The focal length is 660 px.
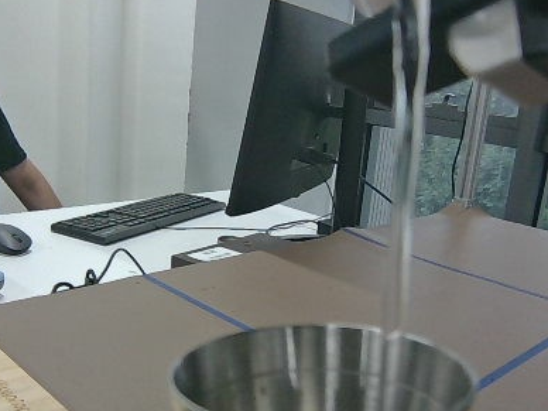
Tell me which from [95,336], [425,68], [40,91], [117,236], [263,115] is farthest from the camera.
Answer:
[40,91]

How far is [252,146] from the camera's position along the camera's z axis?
0.972m

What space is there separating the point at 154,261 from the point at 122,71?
5.321 ft

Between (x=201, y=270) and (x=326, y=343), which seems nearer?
(x=326, y=343)

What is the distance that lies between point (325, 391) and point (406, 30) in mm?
150

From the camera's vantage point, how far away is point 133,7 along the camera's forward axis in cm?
252.6

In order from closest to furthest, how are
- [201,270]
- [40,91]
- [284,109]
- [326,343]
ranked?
[326,343] < [201,270] < [284,109] < [40,91]

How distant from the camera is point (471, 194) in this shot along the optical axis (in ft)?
4.449

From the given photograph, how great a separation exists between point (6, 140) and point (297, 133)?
885 millimetres

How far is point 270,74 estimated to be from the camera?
37.34 inches

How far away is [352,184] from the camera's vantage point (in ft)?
3.954

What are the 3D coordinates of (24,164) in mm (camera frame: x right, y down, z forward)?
(-643, -106, 1684)

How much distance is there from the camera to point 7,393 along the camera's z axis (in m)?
0.472

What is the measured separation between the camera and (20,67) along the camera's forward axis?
2.633m

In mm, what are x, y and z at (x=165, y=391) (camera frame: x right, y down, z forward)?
(-89, 153, 532)

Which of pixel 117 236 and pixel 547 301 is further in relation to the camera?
pixel 117 236

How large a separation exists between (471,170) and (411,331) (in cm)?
71.3

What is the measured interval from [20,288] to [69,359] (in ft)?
1.528

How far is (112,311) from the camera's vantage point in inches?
26.83

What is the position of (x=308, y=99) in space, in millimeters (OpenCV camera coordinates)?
(58, -177, 1113)

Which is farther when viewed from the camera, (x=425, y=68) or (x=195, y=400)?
(x=195, y=400)

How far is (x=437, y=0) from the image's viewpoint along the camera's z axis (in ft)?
0.369

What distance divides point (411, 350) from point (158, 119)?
2393 mm
